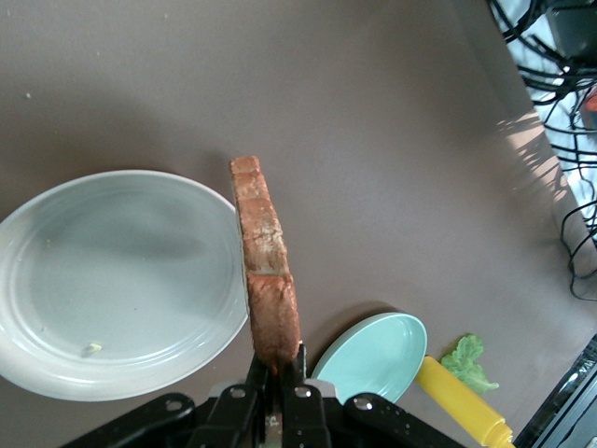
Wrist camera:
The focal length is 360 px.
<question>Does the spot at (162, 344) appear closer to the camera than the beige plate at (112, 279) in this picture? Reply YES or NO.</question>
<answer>NO</answer>
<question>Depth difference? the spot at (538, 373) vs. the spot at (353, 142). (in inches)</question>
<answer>About 23.5 inches</answer>
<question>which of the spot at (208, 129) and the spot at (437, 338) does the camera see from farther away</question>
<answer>The spot at (437, 338)</answer>
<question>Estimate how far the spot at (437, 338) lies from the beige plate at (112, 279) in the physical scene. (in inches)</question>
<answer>About 19.7 inches</answer>
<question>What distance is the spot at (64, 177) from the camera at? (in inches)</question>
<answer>About 9.5 inches</answer>
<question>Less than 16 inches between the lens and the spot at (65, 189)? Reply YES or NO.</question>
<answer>YES</answer>
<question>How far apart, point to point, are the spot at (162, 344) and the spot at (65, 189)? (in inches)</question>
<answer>About 6.5 inches</answer>
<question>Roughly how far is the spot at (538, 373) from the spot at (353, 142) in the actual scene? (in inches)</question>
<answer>About 37.5 inches</answer>
